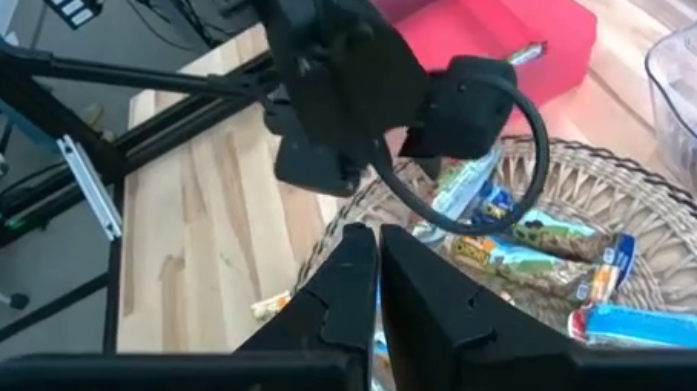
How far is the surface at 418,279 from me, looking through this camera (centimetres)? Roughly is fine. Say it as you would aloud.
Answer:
Eight centimetres
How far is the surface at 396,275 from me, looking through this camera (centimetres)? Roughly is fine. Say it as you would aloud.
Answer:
Nine centimetres
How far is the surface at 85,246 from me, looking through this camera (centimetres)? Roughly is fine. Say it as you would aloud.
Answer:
Two hundred six centimetres
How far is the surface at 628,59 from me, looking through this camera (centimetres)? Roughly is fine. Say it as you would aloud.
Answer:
Forty-nine centimetres
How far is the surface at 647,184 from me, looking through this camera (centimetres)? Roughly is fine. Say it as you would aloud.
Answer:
Forty-one centimetres
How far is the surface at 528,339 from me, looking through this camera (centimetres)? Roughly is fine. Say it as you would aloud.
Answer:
Six centimetres
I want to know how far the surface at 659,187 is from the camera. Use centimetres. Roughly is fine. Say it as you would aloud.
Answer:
Forty-one centimetres
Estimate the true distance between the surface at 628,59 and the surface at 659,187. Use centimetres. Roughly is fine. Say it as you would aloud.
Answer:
Fifteen centimetres
